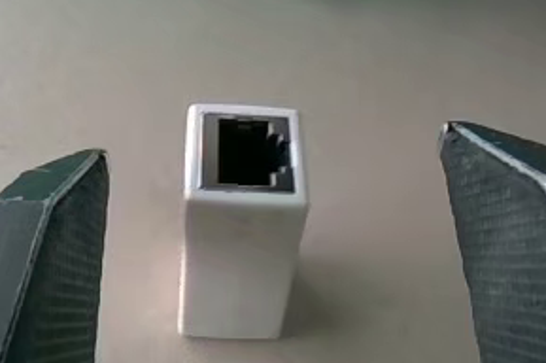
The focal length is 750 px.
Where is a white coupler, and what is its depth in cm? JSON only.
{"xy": [244, 216], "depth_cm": 10.8}
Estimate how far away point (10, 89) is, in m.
0.175
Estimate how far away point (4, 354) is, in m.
0.061
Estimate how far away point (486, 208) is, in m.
0.090
